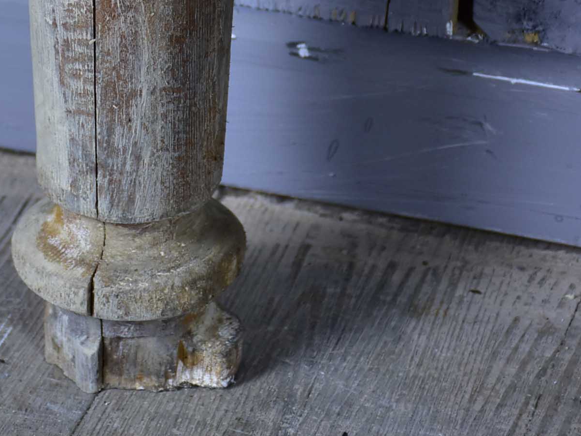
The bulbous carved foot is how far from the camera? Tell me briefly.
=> Looks like 0.816m.
